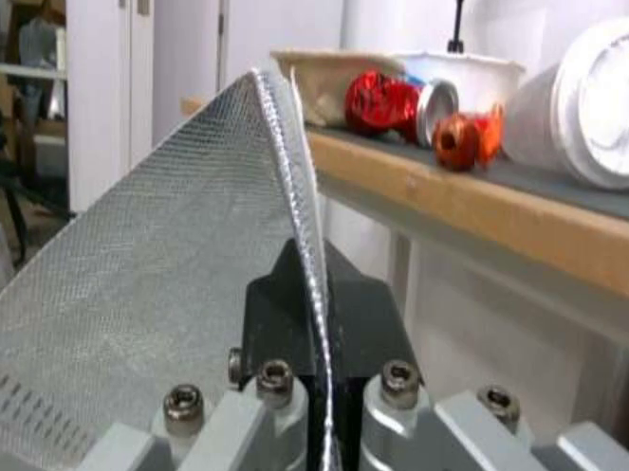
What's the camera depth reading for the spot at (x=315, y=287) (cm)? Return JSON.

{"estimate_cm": 11.2}

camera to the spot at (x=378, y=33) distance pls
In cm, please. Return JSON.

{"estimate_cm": 143.6}

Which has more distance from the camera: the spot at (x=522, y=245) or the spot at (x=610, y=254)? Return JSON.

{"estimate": "spot at (x=522, y=245)"}

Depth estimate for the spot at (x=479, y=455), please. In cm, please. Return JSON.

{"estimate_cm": 7.4}

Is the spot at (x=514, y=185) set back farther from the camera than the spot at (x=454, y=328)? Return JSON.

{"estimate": false}

